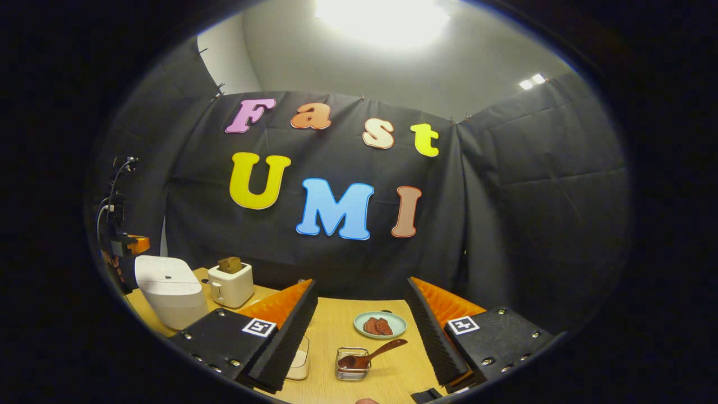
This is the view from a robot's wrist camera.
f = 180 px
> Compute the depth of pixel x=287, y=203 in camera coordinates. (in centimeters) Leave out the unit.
81.0
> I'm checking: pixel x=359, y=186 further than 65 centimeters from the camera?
Yes.
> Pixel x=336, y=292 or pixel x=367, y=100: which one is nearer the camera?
pixel x=336, y=292
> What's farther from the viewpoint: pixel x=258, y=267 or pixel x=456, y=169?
pixel x=456, y=169
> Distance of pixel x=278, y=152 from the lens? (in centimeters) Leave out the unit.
82.9
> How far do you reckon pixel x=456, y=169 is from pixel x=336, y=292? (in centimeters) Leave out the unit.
105.6
